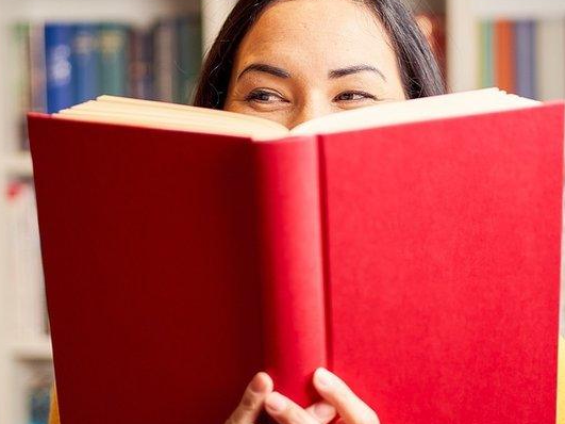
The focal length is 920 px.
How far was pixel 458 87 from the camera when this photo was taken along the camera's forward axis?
189 cm

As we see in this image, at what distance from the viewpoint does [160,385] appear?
770 millimetres

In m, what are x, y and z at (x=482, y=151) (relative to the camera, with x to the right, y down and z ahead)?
(0.16, -0.05, 0.72)

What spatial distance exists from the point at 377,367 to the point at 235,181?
7.4 inches

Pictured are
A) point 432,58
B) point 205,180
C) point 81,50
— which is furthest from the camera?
point 81,50

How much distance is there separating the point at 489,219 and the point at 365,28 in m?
0.36

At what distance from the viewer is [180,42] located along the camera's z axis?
2.00m

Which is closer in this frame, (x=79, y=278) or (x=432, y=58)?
(x=79, y=278)

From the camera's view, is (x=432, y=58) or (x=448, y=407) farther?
(x=432, y=58)

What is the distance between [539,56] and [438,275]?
1324mm

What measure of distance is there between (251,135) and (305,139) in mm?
41

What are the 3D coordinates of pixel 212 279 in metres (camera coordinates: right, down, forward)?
(-0.06, 0.05, 0.73)

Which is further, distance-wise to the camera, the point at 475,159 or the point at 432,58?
the point at 432,58

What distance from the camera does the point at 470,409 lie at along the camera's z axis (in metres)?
0.76

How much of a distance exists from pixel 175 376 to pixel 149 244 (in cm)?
11

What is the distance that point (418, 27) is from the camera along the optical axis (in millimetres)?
1182

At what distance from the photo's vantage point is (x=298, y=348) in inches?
28.0

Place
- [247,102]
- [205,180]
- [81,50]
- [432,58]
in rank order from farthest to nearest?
[81,50]
[432,58]
[247,102]
[205,180]

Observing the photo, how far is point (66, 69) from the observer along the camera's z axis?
199 centimetres

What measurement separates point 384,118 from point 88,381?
1.11ft

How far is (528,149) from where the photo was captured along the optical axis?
73 cm

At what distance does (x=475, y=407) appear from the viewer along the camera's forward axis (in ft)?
2.51

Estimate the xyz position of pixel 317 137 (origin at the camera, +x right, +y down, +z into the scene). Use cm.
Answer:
(3, -6, 69)
